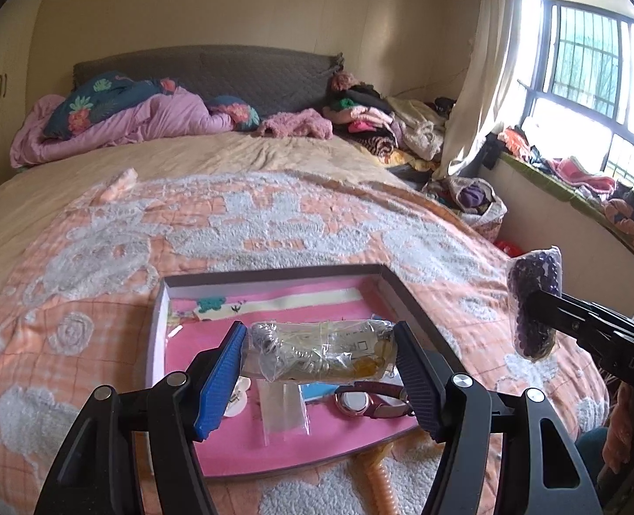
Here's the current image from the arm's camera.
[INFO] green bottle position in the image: not in the image
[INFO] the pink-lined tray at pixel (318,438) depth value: 19.9 cm
